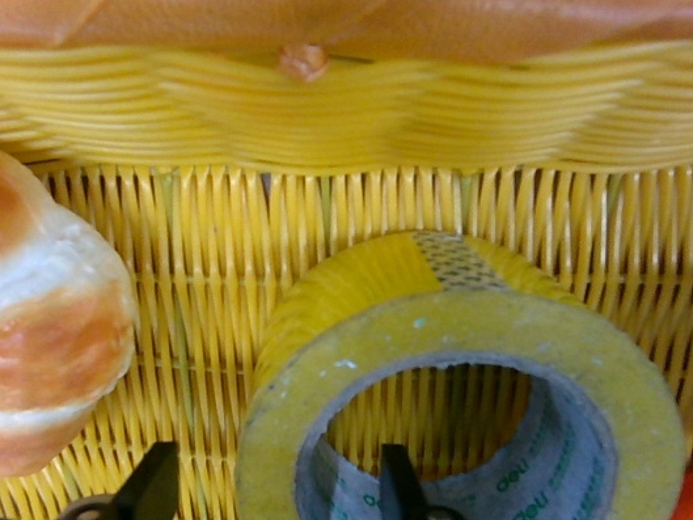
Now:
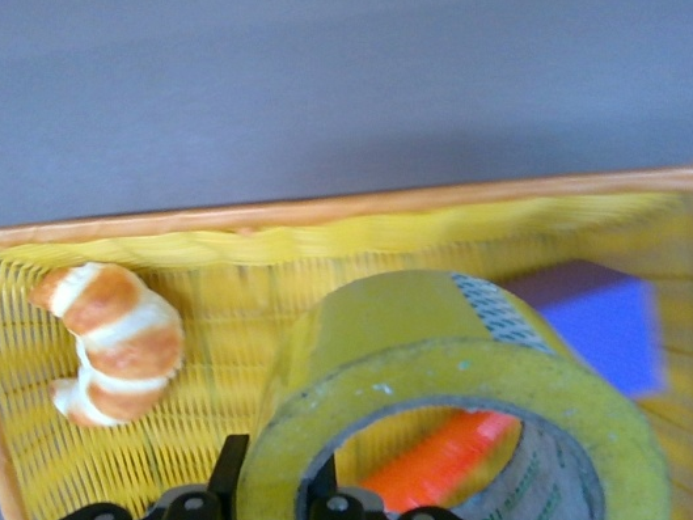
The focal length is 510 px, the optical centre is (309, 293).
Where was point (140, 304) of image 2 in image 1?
[31, 240]
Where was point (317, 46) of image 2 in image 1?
out of view
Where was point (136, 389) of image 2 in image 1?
[21, 425]
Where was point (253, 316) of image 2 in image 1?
[280, 278]
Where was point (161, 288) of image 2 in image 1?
[92, 208]
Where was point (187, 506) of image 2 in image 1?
on the gripper
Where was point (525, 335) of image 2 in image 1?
moved
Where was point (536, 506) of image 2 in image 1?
moved
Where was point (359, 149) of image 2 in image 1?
out of view
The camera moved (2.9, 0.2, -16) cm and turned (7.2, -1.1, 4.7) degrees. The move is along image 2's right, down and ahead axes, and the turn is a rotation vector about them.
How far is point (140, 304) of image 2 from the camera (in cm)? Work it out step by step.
Match in image 1: (31, 240)
Lens distortion: small
With the camera's turn undone = (31, 240) rotated by (-7.2, 1.1, -4.7) degrees = (43, 327)
Parallax in x = 43 − 140 = -97 px
Pixels from centre = 43 − 309 = -266 px
Depth = (focal length × move right − pixels from centre × move ahead) / parallax = (510 × 2.9 − (-266) × (-16)) / (-97) = (1479 − 4256) / (-97) = -2777 / (-97) = 28.6 cm
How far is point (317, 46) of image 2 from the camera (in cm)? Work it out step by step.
Match in image 1: out of view, so can't triangulate
Estimated depth ≈ 28.2 cm
